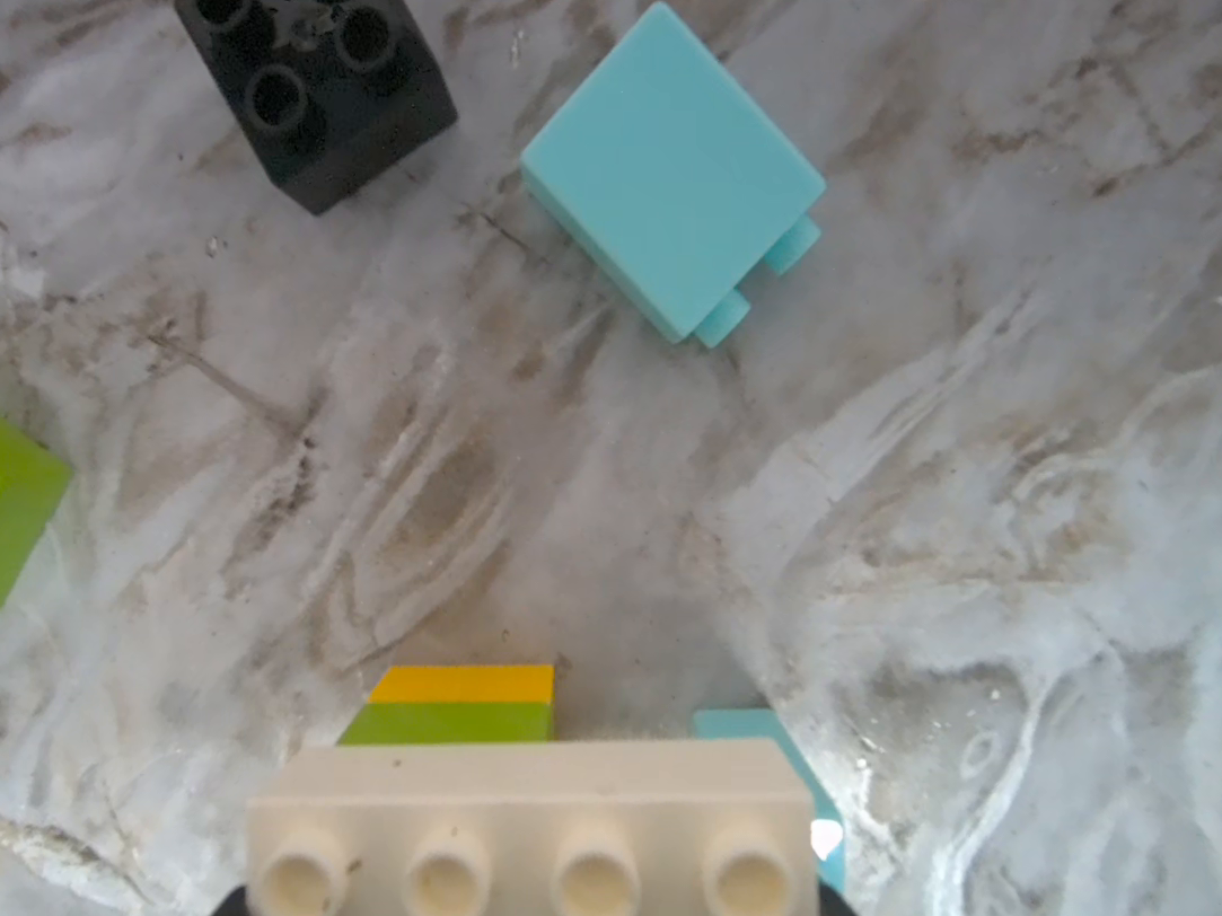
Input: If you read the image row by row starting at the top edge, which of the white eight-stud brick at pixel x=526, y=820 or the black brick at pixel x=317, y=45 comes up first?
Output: the black brick
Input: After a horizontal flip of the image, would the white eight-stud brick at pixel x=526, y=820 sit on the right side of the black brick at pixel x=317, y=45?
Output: no
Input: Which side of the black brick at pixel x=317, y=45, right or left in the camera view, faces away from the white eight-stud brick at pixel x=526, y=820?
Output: left
